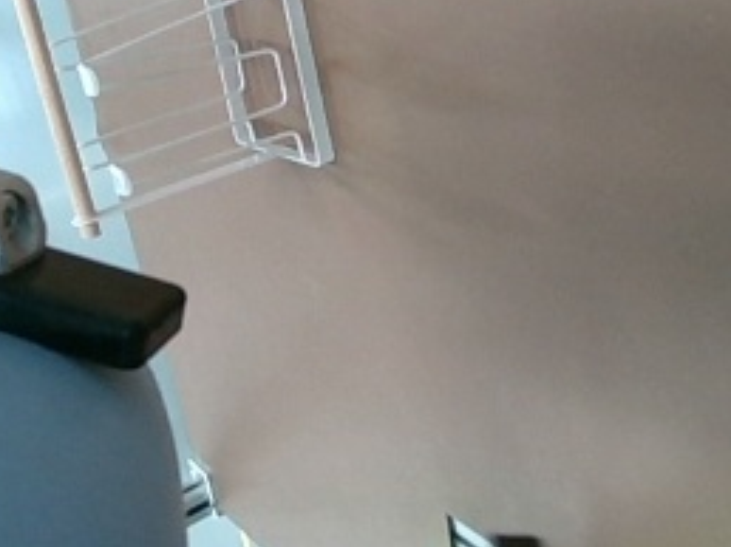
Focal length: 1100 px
Input: Compare the depth of pixel (293, 66) and pixel (480, 134); which is closer to the camera?
Output: Pixel (480, 134)
Input: depth check: pixel (545, 392) vs pixel (692, 97), which is farther
Output: Pixel (545, 392)
Input: How far does the camera sit from pixel (539, 43), in cm?
Output: 57.9 cm
Input: Verify: pixel (296, 381) has smaller depth from the camera than pixel (352, 256). (yes/no)
Output: No
